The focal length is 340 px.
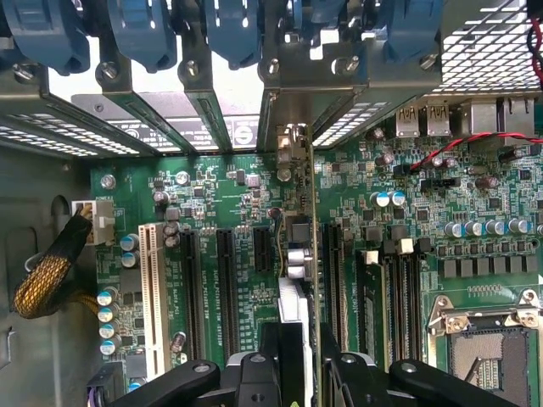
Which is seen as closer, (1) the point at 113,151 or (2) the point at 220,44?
(2) the point at 220,44

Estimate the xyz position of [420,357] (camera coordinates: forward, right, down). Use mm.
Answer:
(198, 89, 90)

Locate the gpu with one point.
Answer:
(295,253)

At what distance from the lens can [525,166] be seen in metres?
0.205

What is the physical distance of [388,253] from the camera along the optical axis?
0.184 meters

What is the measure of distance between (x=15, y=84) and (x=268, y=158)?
0.129 meters

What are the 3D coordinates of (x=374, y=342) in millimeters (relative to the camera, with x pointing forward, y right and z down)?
(193, 60, 79)

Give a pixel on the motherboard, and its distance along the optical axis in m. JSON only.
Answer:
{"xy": [228, 190], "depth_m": 0.193}

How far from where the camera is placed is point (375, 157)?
199mm

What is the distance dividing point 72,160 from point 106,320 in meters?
0.089

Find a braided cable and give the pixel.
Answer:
(47, 279)

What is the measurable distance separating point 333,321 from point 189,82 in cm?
15.8

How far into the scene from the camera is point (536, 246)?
8.07 inches

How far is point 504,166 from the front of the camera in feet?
0.669

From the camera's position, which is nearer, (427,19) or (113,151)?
(427,19)

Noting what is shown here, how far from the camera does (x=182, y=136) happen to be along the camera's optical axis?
0.150 m

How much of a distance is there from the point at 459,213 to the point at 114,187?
20.5 centimetres

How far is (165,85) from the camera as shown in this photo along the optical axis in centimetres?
8.6

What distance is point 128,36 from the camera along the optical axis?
0.070 metres

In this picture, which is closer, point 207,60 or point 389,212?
point 207,60
